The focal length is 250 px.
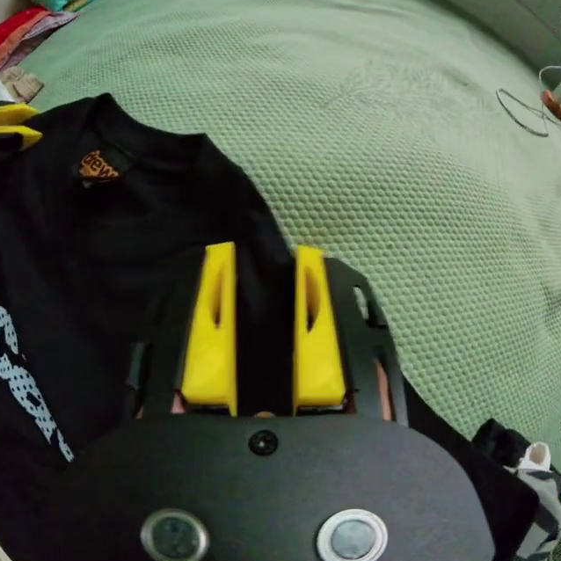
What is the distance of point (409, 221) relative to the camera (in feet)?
0.562

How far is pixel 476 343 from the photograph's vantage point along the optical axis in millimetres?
156

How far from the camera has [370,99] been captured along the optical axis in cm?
19.8

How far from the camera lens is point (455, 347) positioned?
0.507 ft

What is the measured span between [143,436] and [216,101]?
0.240 meters

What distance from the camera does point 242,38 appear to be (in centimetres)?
20.5

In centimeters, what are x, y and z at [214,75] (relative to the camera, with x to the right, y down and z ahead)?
(-6.6, -20.5, 18.8)

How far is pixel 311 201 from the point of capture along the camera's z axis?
6.60 inches

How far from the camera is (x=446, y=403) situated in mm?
146

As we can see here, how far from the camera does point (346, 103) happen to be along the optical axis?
192 millimetres

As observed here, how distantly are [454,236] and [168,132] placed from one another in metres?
0.247

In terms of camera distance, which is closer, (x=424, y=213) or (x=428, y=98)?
(x=424, y=213)

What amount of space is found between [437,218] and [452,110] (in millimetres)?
179

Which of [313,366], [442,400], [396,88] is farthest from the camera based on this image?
[396,88]

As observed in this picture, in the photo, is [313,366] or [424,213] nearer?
[313,366]

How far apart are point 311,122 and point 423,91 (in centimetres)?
17.9

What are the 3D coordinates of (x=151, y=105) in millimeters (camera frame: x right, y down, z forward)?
(-123, -164, 176)

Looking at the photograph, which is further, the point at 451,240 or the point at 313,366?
the point at 451,240

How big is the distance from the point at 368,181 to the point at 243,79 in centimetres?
16.0

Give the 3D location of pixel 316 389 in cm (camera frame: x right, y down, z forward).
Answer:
(1.0, 3.0, 6.4)

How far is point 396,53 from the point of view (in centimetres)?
23.0

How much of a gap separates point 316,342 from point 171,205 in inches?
5.36

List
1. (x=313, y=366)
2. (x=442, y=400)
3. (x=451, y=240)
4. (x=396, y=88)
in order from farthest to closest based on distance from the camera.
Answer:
1. (x=396, y=88)
2. (x=451, y=240)
3. (x=442, y=400)
4. (x=313, y=366)
